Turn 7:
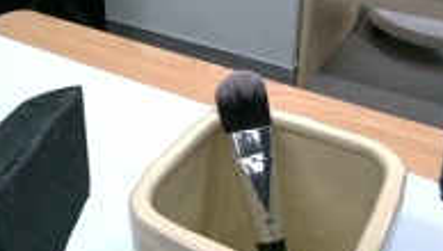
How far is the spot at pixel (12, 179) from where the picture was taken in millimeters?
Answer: 67
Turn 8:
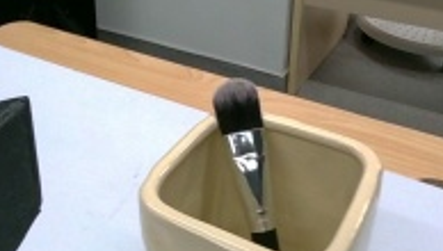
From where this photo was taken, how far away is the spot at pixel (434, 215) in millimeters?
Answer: 326
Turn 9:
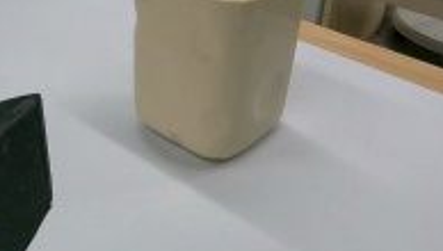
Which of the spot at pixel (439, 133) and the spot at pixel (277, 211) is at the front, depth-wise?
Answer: spot at pixel (277, 211)
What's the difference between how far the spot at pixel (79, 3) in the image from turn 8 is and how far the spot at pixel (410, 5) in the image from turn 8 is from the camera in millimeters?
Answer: 233
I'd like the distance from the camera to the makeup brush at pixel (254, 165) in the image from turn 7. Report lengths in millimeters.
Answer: 199
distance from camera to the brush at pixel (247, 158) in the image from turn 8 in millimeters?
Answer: 223
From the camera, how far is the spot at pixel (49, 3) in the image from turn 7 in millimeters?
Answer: 1465
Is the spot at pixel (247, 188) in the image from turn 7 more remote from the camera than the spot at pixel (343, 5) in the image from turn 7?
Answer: Nope
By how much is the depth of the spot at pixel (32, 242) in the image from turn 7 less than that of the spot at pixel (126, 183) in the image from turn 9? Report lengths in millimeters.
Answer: 205
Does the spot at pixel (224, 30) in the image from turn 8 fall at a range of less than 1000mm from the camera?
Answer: Nope
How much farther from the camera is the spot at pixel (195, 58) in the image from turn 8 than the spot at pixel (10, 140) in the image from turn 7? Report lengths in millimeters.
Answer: 1669
